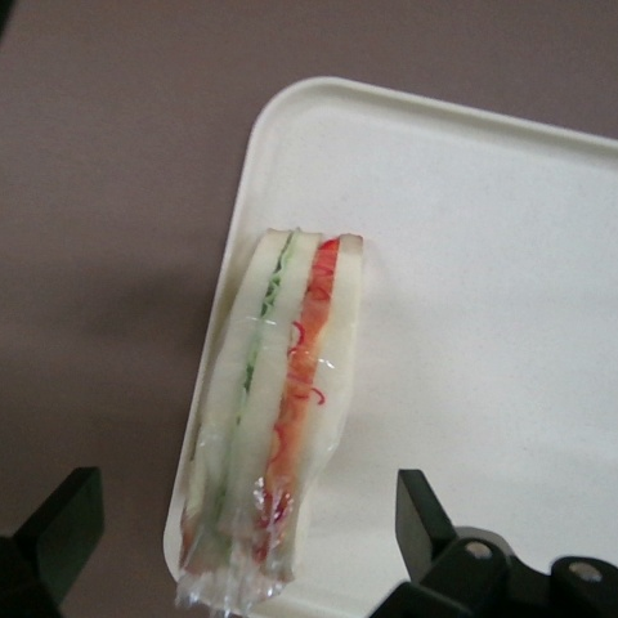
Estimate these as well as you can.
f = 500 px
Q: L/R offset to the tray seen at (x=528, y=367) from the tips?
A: Measured left/right from the fingertips, the tray seen at (x=528, y=367) sits 12.6 centimeters right.
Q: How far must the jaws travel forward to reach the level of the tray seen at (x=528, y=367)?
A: To be level with the tray seen at (x=528, y=367), the gripper must still advance 7.7 centimeters.
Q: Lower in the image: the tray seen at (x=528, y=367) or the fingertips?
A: In the image, the fingertips appear lower than the tray seen at (x=528, y=367).
